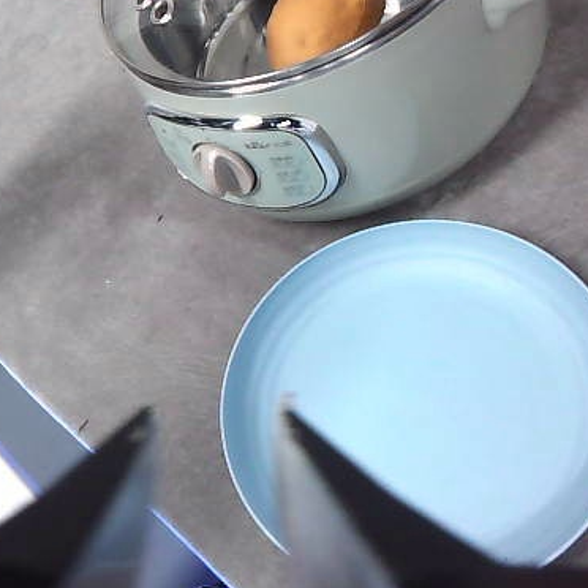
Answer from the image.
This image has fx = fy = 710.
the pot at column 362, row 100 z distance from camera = 35 centimetres
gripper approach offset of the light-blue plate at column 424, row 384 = 22 centimetres
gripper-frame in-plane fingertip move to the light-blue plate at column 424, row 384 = right by 11 centimetres, then down by 11 centimetres
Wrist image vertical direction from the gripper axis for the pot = up
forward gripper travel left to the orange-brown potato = 32 centimetres
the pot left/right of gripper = right
